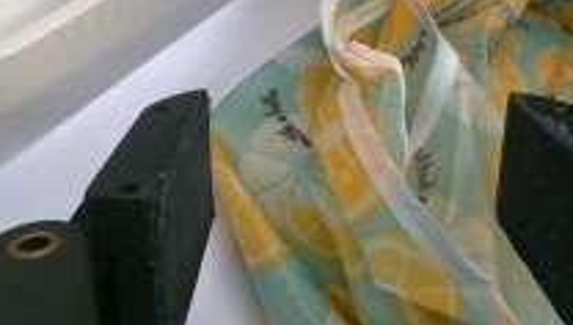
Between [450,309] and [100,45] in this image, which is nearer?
[450,309]

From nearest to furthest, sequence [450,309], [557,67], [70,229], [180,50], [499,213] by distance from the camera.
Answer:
[70,229] → [499,213] → [450,309] → [180,50] → [557,67]

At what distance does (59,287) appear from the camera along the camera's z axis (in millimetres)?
65

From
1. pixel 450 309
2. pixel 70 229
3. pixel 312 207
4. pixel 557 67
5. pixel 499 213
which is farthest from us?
pixel 557 67

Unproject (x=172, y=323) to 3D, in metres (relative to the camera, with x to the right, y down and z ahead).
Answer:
(-0.015, 0.021, 0.081)

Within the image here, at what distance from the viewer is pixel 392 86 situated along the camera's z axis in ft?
0.551

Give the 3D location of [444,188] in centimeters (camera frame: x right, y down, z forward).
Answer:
(4.5, 0.7, 17.1)

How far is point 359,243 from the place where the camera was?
152 mm

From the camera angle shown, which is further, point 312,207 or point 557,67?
point 557,67

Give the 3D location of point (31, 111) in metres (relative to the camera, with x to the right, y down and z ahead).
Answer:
(-0.078, -0.016, 0.184)

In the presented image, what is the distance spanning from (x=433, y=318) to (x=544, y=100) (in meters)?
0.076

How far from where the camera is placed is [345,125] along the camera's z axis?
16.1 cm

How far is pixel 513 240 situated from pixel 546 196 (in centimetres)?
1.9

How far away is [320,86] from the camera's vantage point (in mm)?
192

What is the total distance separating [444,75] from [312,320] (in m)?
0.081

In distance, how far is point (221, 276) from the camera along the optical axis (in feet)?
0.609

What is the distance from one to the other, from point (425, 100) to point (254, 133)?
0.172ft

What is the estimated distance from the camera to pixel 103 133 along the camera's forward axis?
191mm

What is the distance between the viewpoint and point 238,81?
221 millimetres

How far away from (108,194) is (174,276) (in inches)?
0.60

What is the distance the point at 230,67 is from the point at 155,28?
3.0cm

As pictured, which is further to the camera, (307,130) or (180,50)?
(180,50)

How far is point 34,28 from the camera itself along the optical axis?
0.154 meters
